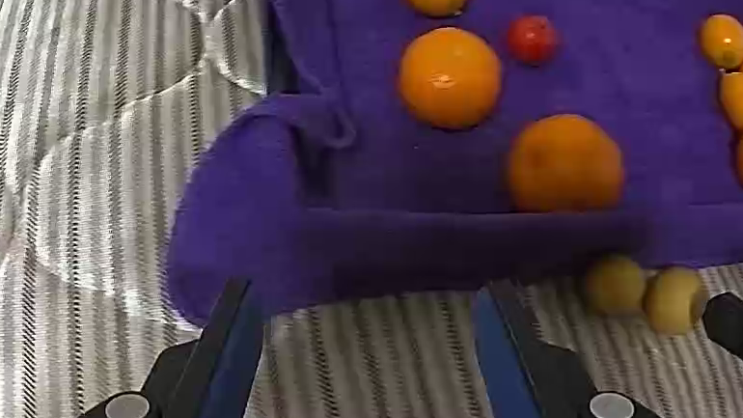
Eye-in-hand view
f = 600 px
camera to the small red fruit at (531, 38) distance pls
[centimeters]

26.4 centimeters or so.

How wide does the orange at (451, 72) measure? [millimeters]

About 40 millimeters across.

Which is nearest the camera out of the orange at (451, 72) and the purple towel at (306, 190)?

The purple towel sits closer.

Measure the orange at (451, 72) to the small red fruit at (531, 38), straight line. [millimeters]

They're about 66 millimeters apart.

